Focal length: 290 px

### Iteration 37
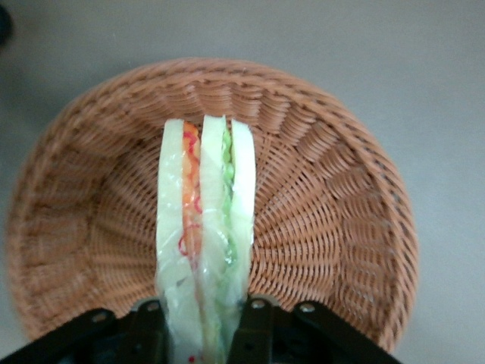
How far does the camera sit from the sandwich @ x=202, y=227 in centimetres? 12.6
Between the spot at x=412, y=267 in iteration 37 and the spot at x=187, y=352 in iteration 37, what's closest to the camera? spot at x=187, y=352 in iteration 37

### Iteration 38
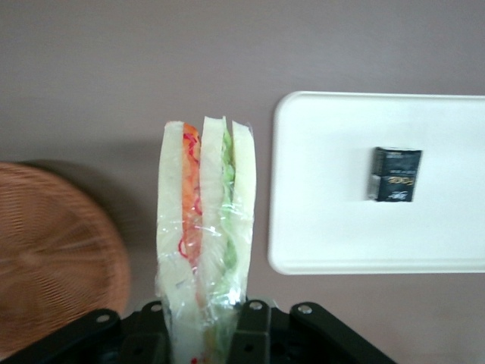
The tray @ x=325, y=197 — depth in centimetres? 42.7
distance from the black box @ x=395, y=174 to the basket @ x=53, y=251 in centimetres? 49.1
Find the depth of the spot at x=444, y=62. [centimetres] 38.5
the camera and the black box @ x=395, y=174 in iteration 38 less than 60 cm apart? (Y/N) Y
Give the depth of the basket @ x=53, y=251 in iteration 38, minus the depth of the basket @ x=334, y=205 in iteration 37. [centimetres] 18.4
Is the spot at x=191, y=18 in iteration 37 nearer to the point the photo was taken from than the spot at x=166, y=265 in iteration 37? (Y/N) N
